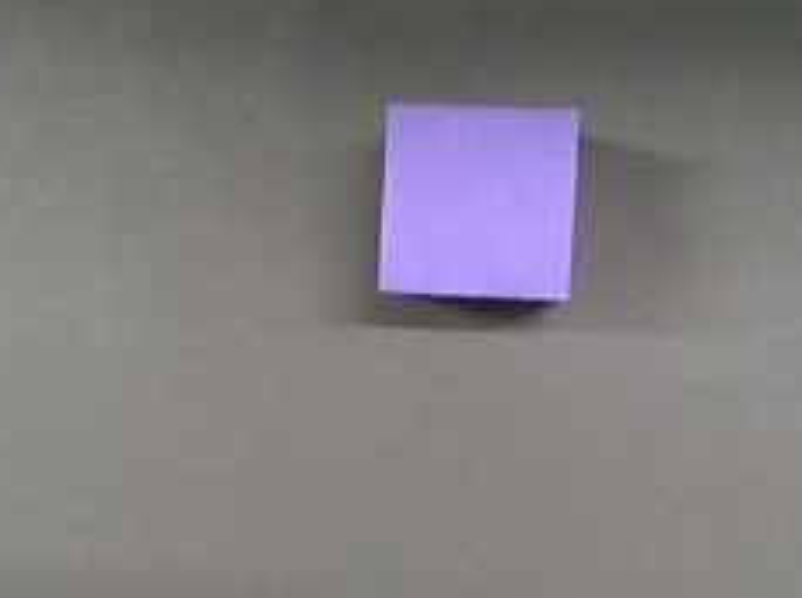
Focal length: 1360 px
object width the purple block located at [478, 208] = 6.1 cm.
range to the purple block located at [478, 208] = 43.6 cm.
